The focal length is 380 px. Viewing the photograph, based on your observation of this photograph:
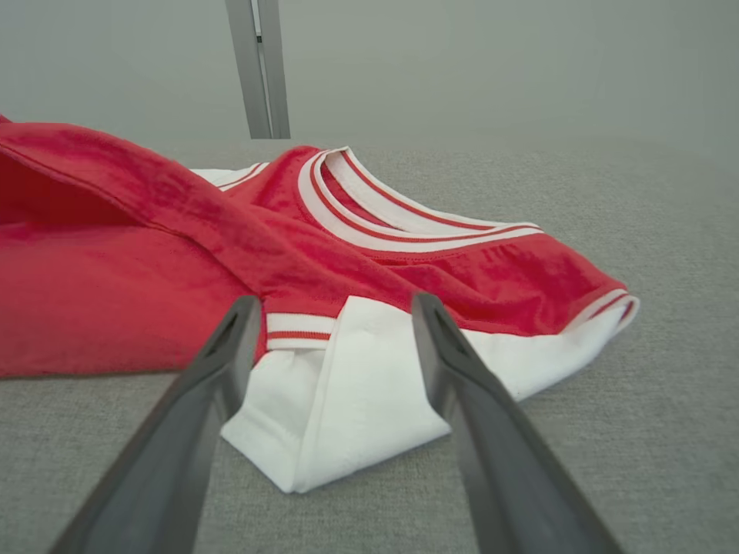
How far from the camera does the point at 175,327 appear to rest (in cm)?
16.6

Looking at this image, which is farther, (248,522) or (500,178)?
(500,178)

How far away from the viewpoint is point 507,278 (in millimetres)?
199

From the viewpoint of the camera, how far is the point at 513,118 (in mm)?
667

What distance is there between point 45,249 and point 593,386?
27.0 centimetres

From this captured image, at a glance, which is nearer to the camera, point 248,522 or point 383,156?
point 248,522

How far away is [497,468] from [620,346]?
0.17m

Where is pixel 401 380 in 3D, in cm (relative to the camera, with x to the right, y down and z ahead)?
(1.3, 4.2, 15.9)

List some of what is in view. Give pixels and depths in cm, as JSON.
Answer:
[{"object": "sleeve", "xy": [351, 401], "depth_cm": 15.2}]

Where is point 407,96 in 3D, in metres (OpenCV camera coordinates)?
(0.062, -0.298, 0.637)

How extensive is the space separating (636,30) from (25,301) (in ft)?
2.59

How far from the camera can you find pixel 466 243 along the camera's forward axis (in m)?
0.21

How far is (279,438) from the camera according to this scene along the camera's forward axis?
0.490 feet

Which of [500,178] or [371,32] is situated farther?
[371,32]

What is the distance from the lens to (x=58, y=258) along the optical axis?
0.17 metres

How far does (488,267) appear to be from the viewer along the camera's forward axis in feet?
0.65

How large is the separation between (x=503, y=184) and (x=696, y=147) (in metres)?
0.62

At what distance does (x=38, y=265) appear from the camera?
0.16 meters
